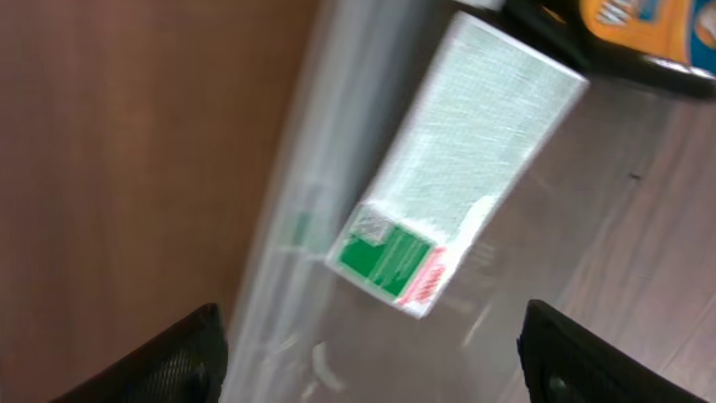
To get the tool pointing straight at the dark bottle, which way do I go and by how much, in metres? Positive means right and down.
(+0.090, -0.062)
